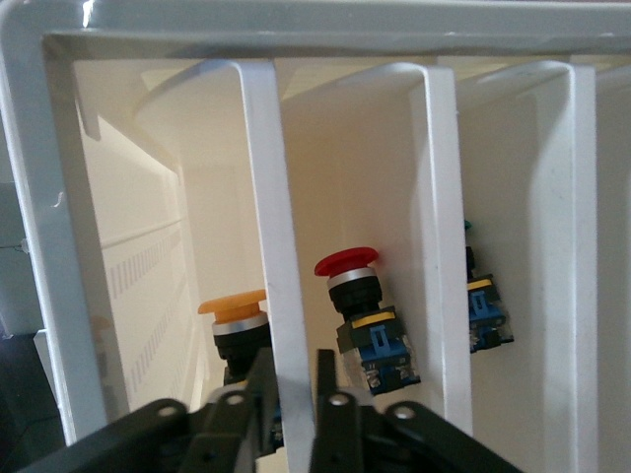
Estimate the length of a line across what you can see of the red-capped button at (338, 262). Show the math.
Actual span ≈ 3.7 cm
Opposite edges: (315, 270), (377, 251)
Span in pixels = sqrt((377 - 315)^2 + (270 - 251)^2) = 65 px
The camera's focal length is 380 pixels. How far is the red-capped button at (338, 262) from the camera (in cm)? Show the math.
Depth = focal length * actual span / span in pixels = 380 * 3.7 / 65 = 21.6 cm
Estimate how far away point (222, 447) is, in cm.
9.2
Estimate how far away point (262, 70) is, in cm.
12.2
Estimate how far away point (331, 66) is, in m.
0.142
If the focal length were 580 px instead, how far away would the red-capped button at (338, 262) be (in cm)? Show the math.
Depth = focal length * actual span / span in pixels = 580 * 3.7 / 65 = 33.0 cm
